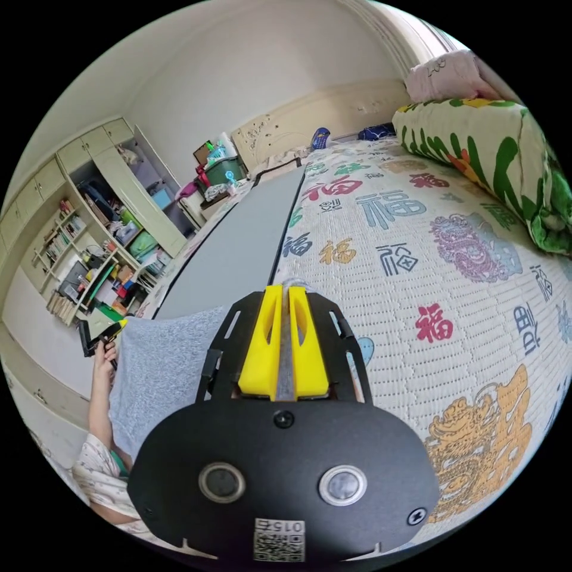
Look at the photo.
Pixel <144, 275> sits 2.248 meters from the camera.
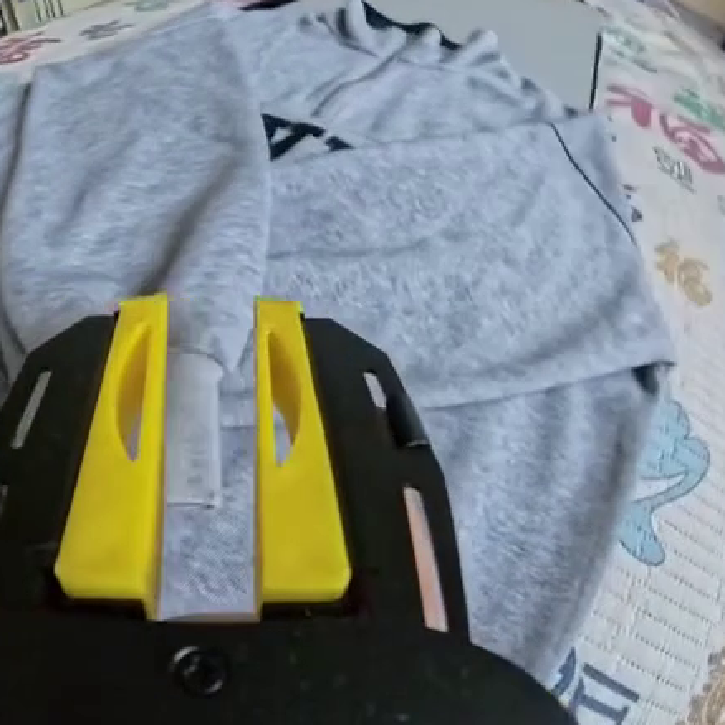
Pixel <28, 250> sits 0.263 meters from the camera.
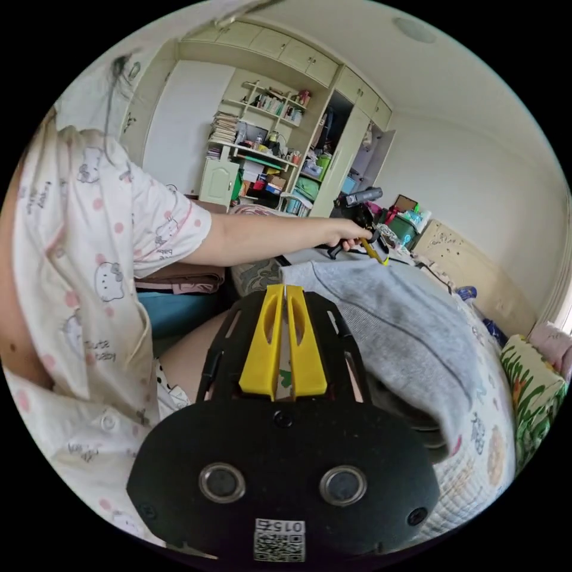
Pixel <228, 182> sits 2.241 meters from the camera.
